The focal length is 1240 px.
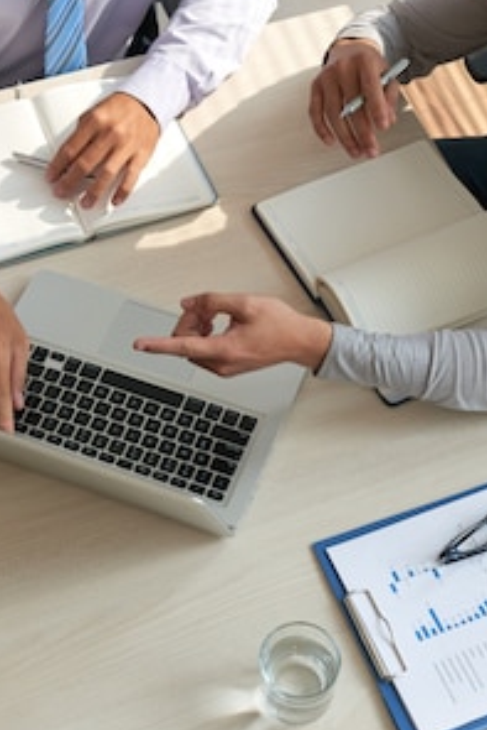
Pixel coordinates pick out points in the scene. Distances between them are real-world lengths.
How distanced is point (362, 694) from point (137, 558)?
0.80 ft

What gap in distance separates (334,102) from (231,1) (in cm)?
26

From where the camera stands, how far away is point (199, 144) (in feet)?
5.00

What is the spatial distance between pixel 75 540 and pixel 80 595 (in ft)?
0.18

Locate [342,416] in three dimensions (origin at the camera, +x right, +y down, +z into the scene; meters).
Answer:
(0.10, 0.05, 1.30)

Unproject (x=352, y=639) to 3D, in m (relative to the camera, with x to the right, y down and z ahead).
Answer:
(0.10, 0.25, 1.18)

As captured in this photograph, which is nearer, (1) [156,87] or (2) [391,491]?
(2) [391,491]

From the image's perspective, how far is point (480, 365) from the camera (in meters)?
1.26

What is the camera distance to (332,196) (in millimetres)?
1442

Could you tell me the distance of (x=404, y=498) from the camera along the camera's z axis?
125 cm

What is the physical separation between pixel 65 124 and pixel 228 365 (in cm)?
43

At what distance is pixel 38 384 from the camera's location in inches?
50.2

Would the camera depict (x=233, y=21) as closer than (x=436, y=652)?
No

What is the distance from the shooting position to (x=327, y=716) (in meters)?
1.14

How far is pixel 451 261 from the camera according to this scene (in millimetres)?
1362

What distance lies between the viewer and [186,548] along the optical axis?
1224mm

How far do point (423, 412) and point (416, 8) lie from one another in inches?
25.1

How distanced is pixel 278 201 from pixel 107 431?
36cm

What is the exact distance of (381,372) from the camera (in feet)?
4.14

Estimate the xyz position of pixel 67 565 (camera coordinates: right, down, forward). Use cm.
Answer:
(-17, 19, 121)

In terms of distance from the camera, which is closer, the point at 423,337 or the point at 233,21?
the point at 423,337
